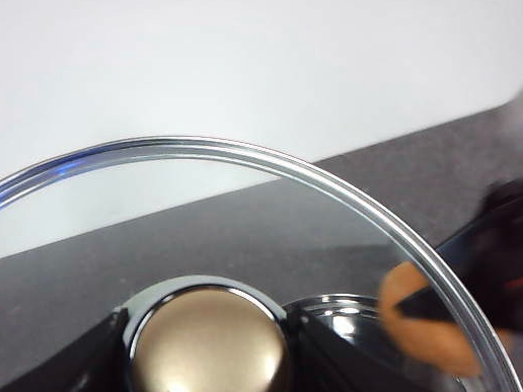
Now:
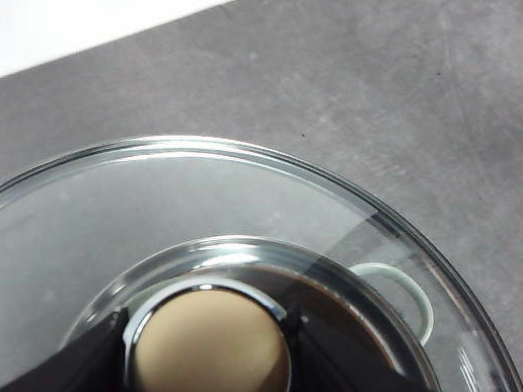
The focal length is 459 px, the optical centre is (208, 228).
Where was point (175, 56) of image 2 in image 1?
[304, 188]
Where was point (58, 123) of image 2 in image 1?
[217, 231]
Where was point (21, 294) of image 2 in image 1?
hidden
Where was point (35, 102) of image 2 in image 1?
[202, 217]
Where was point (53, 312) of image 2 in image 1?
hidden
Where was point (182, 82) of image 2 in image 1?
[309, 206]
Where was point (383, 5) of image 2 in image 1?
[478, 153]
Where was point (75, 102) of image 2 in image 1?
[230, 218]
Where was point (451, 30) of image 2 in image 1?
out of view
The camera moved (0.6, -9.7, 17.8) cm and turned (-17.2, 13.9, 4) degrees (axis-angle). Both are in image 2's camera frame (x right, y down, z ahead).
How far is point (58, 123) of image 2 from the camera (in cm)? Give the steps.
In image 1: (217, 231)
Lens distortion: small
Corrected for the turn = (217, 231) rotated by (17.2, -13.9, -4) degrees = (96, 90)
Parallax in x = 96 - 58 = 38 px
Pixels from centre = 96 - 208 = -112 px
Depth = (focal length * move right - pixels from centre * move ahead) / parallax = (459 * 0.6 - (-112) * 17.8) / 38 = (275.4 - (-1993.6)) / 38 = 2269 / 38 = 59.7 cm
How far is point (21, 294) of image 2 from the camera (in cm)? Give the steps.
In image 1: hidden, so can't triangulate
Depth ≈ 46.0 cm
